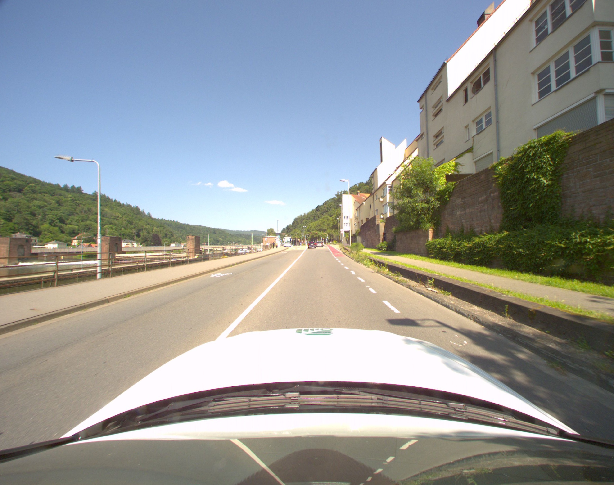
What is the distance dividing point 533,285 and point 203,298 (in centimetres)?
918

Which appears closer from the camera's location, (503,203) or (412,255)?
(503,203)

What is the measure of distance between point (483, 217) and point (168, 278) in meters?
15.3

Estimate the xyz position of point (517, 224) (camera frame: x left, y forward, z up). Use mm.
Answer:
(-8549, 9512, 682)

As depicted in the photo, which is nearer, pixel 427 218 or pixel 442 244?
pixel 442 244

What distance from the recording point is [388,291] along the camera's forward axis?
7141 mm

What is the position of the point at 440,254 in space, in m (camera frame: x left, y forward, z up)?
(-7.67, 13.66, -0.80)

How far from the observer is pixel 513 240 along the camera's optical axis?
8667 mm

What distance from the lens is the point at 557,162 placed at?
7.94 meters

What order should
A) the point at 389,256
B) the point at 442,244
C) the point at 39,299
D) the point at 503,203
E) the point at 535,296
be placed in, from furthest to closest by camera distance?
the point at 389,256 → the point at 442,244 → the point at 503,203 → the point at 39,299 → the point at 535,296

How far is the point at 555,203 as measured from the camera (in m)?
8.08

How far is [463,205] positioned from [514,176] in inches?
150

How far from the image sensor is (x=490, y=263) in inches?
399

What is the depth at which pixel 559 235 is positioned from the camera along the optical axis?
7.13m

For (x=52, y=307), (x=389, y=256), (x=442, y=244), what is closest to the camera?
(x=52, y=307)

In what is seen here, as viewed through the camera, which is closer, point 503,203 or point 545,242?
point 545,242

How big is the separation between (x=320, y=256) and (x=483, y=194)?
14521 millimetres

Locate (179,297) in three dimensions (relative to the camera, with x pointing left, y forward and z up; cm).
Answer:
(395, 689, -166)

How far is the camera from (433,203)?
586 inches

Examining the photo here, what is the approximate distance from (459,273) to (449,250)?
4.57m

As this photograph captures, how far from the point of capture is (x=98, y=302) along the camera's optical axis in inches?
247

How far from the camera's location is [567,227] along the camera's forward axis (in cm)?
762

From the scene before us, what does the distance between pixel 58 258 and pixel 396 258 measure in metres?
16.0
